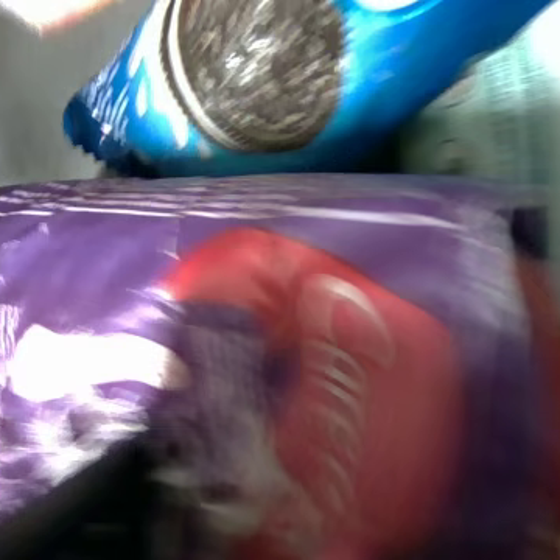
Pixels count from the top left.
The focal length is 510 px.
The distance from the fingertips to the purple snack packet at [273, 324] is 39 millimetres.
